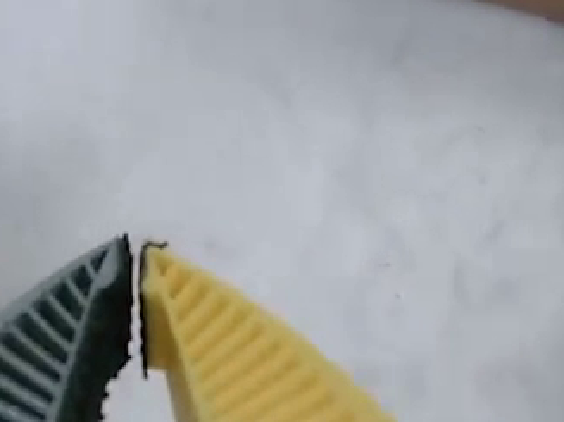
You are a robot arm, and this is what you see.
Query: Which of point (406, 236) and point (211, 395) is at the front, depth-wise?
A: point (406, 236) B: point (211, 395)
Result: B
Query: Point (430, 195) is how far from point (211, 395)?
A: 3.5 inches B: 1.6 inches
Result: A
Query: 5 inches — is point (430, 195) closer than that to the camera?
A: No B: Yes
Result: A
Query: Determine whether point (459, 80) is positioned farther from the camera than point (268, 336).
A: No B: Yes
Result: B
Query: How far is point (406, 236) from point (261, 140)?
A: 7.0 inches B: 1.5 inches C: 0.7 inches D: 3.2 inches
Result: B
